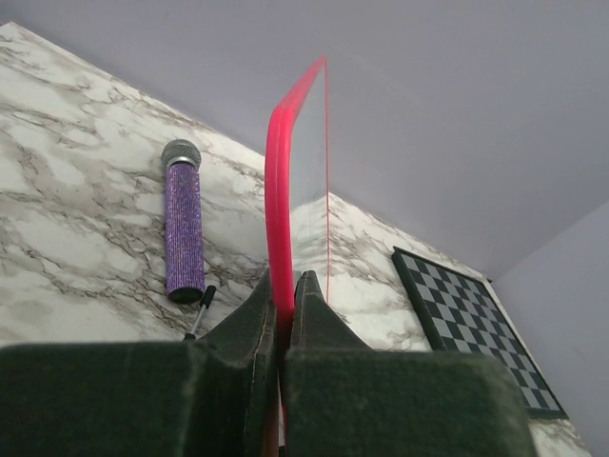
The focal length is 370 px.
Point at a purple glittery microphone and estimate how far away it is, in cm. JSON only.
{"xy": [181, 157], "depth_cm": 47.0}
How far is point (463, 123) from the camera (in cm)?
70.7
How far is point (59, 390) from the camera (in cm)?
3.2
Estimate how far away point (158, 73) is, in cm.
60.0
